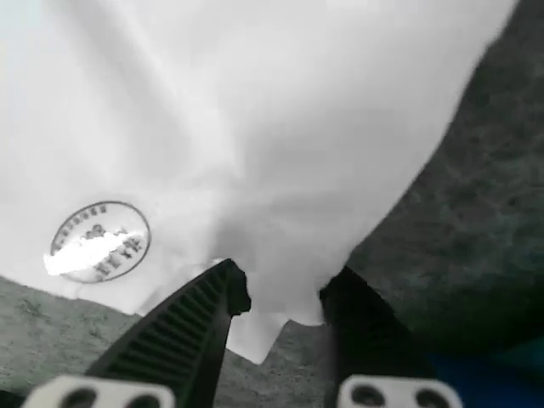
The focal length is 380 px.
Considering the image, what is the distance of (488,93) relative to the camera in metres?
0.077

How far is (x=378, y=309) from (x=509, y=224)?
0.040 metres

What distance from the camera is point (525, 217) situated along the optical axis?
96mm

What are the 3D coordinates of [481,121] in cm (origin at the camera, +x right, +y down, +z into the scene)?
(4.3, -1.8, 8.2)

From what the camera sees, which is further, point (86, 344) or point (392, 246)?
point (86, 344)

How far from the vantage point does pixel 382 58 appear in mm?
78

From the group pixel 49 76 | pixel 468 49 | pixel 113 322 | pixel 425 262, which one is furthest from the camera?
pixel 113 322

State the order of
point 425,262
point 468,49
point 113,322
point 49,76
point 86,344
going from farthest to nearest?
point 86,344 > point 113,322 > point 425,262 > point 49,76 > point 468,49

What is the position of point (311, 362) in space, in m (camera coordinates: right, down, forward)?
(0.014, 0.069, 0.169)

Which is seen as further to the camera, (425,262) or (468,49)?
(425,262)

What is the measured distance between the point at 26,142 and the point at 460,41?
0.110 metres

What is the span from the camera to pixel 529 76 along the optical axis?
0.243 feet

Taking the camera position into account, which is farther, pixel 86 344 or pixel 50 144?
pixel 86 344

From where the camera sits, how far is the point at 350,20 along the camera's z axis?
0.075 metres

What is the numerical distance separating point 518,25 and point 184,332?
0.311 ft

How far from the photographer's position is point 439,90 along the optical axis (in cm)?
7.9

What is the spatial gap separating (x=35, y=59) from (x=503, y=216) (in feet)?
0.393

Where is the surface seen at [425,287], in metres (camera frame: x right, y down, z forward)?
(0.046, 0.026, 0.121)

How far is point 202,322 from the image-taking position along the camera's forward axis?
0.320 ft

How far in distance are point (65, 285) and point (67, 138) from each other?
2.79 inches

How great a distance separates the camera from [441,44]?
7.3 centimetres

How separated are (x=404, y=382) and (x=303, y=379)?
0.118 metres

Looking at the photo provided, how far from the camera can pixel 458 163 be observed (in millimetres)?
89
